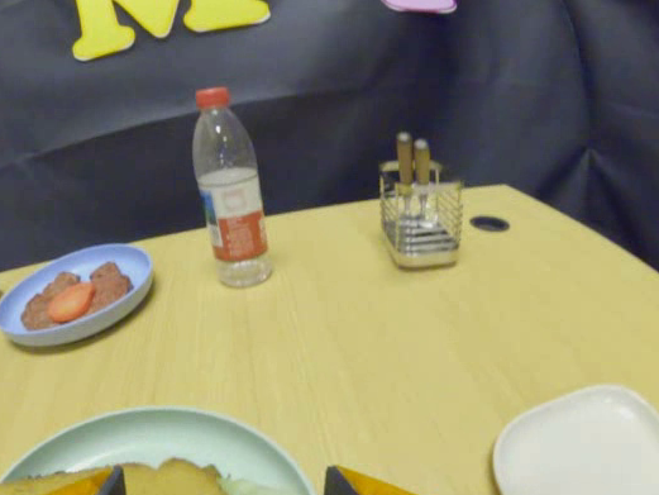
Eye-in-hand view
Operator: Please tell me whether the point at (180, 413) or the point at (428, 265) is farther from the camera.
Robot: The point at (428, 265).
Operator: I'd like to know the distance between the point at (321, 342) and the point at (3, 429).
Robot: 11.9 in.
Operator: Measure the point at (192, 394) to the point at (256, 276), straight line.
Robot: 7.5 in.
Operator: Is the gap between the camera and the point at (256, 276) smaller than 9 in? Yes or no?
Robot: No.
Operator: Compare the depth of the point at (553, 286) and the point at (321, 342). Which is farther?
Robot: The point at (553, 286).
Operator: What's the distance to the point at (192, 394) from the camera position?
Robot: 11.3 in.
